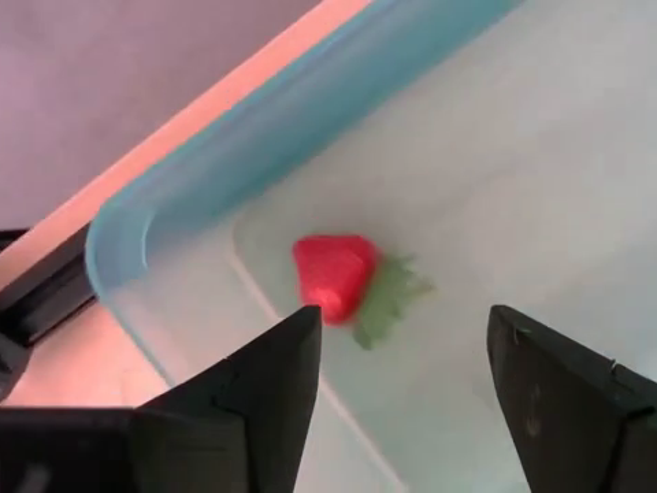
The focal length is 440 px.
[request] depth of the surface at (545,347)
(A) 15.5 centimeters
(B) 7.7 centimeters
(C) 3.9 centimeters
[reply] (B)
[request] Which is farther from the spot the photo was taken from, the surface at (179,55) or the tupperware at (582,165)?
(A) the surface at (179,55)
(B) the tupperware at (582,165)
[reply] (A)
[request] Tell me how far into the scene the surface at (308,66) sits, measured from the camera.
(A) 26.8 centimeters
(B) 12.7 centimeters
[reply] (B)
